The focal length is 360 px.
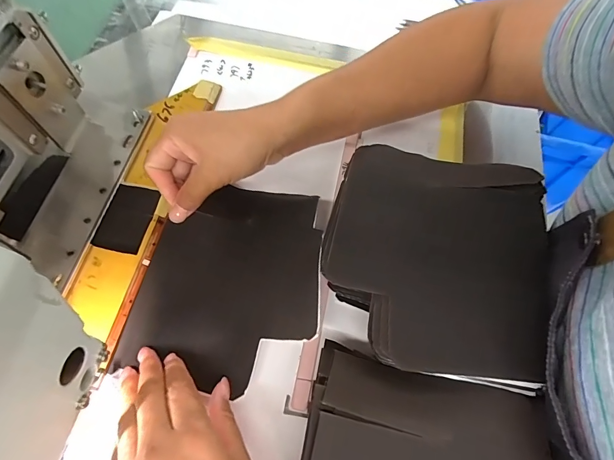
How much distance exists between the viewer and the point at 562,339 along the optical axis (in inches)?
8.97

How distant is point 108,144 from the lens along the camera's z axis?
13.25 inches

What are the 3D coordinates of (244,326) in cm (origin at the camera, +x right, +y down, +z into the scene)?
(-4.7, 7.2, 26.8)

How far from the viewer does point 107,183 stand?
1.050ft

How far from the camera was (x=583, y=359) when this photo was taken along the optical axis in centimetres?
20.3

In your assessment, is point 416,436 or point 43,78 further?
point 43,78

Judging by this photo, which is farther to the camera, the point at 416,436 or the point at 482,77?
the point at 482,77

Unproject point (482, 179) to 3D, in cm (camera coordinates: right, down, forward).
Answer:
(13.9, -4.0, 28.3)

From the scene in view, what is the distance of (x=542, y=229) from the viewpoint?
0.876ft

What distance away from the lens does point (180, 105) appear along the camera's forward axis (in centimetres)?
37.0

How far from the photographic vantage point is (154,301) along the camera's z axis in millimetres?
289

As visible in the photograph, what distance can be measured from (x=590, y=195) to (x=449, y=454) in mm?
193

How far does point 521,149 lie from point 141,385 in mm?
442

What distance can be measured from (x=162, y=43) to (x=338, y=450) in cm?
43.5

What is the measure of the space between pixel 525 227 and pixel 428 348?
122mm

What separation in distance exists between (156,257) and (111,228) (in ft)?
0.167

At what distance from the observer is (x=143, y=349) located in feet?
0.889

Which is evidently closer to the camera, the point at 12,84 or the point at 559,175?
the point at 12,84

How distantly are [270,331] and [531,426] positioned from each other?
0.175 meters

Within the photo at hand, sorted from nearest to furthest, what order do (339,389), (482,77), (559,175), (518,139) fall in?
(339,389) → (482,77) → (518,139) → (559,175)

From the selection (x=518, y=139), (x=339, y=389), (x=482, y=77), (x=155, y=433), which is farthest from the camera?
(x=518, y=139)

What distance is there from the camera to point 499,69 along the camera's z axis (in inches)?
12.43

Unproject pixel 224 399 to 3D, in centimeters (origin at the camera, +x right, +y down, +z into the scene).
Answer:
(-5.6, 11.4, 24.1)
